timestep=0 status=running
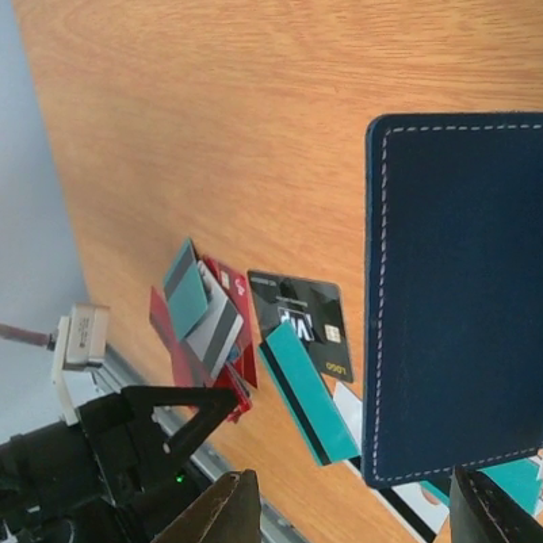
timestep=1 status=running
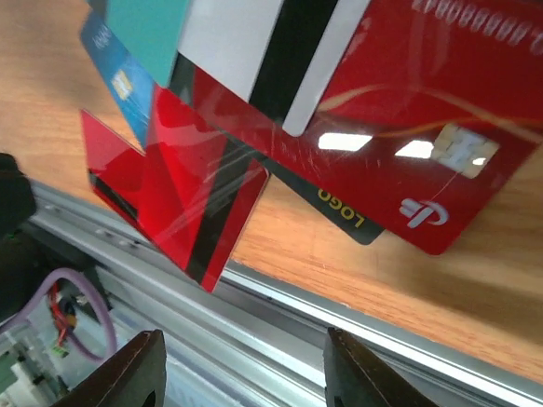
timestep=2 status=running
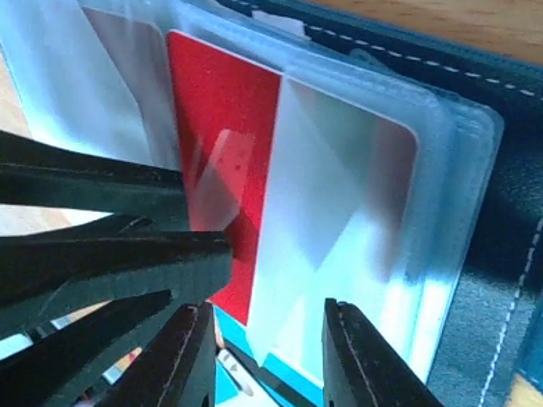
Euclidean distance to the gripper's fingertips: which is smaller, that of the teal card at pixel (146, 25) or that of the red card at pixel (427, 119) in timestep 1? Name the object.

The red card.

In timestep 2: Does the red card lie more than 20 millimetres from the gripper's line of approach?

Yes.

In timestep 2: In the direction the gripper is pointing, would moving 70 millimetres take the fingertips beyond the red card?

Yes.

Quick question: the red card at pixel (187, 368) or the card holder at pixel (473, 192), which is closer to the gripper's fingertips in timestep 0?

The card holder.

